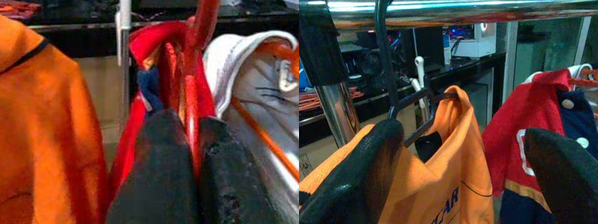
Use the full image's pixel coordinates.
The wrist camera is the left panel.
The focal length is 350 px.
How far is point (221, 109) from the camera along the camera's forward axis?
8.71 inches

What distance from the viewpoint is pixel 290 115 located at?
0.22m

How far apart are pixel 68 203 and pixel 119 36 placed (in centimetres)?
40.9

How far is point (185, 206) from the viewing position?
62mm

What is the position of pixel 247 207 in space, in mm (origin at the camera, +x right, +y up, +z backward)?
(17, -16, -61)

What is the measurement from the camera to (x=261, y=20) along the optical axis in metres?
0.90

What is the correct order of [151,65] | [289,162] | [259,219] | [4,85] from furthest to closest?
[4,85]
[289,162]
[151,65]
[259,219]

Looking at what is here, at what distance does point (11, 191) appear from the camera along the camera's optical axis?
32.7cm

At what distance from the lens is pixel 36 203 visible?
1.105 ft

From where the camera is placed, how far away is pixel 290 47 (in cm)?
21.1

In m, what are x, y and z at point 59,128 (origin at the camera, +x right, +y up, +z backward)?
(-0.080, -0.015, -0.323)

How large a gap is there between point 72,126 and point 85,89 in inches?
1.45

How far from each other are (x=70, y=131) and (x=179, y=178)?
0.28 metres

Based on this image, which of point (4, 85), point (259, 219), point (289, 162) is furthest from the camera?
point (4, 85)

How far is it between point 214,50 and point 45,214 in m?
0.22

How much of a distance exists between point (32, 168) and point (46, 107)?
2.39 inches

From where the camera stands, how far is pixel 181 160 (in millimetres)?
71

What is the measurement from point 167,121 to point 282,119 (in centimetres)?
16.3

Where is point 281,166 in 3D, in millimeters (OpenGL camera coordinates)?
(84, -34, -221)

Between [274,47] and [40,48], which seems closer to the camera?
[274,47]

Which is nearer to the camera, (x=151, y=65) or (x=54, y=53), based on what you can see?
(x=151, y=65)

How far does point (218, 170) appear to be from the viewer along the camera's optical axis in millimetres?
69
